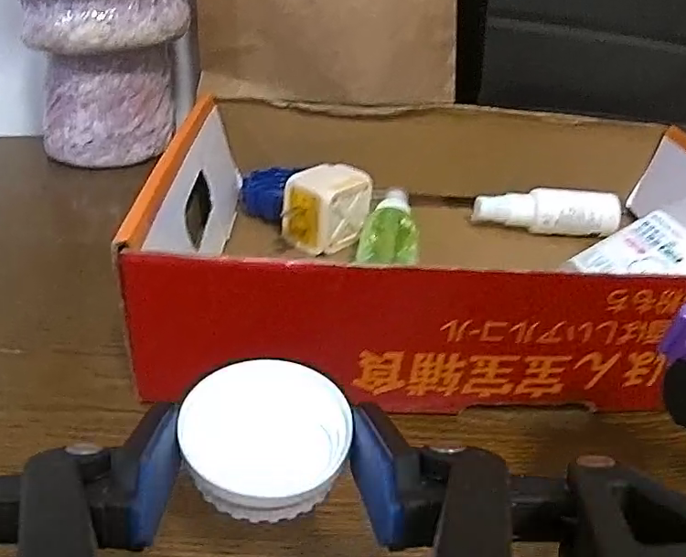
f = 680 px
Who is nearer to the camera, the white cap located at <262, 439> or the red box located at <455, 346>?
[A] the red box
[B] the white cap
[B]
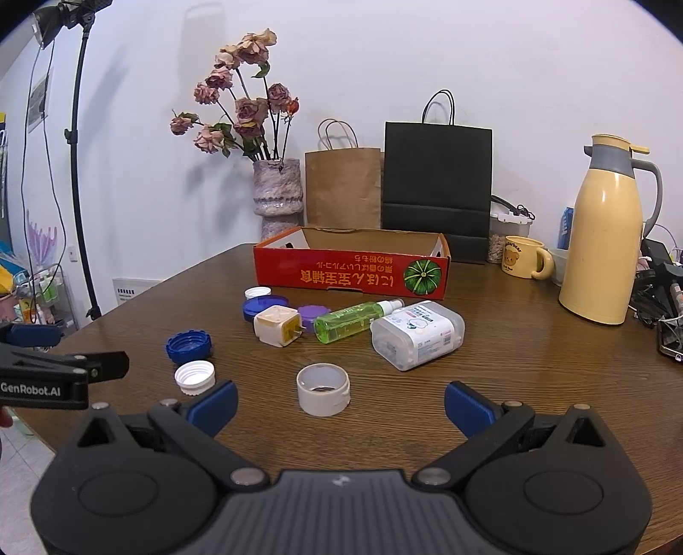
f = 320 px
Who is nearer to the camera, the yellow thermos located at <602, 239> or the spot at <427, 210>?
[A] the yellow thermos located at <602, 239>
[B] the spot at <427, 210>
[A]
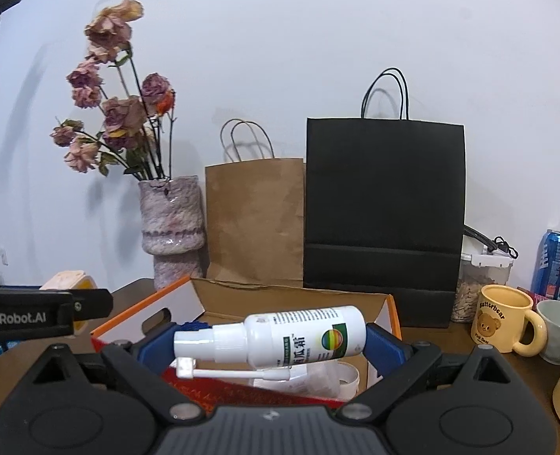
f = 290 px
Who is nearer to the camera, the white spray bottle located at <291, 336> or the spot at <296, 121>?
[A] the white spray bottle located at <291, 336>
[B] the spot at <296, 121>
[A]
